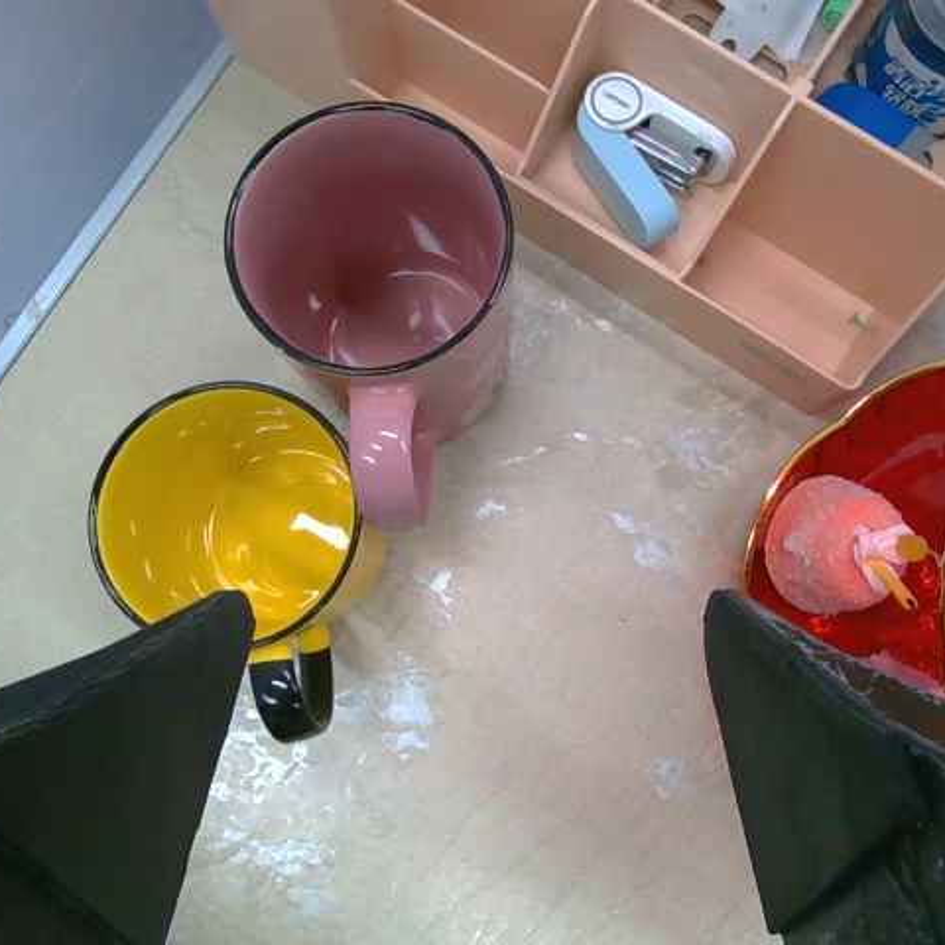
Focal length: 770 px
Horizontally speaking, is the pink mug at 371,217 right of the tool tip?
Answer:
No
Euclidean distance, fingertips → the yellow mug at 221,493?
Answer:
207 mm away.
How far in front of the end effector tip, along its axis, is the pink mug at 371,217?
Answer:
Estimated 182 mm.
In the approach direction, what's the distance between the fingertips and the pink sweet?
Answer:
About 109 mm.
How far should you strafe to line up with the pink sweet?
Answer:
I'd say 129 mm right.
